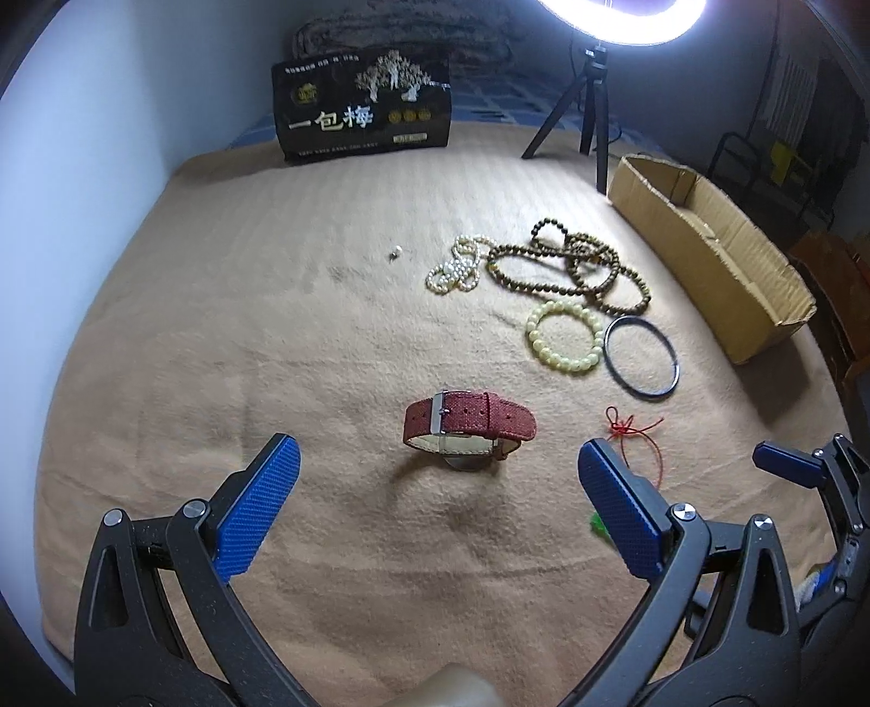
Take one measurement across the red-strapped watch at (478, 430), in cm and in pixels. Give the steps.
Real span ~ 6.3 cm
Endpoints: (403, 427), (536, 434)
Span in pixels = sqrt((536 - 403)**2 + (434 - 427)**2) = 133 px
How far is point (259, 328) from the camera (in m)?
0.227
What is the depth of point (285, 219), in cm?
30.7
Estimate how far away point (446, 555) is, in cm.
14.8
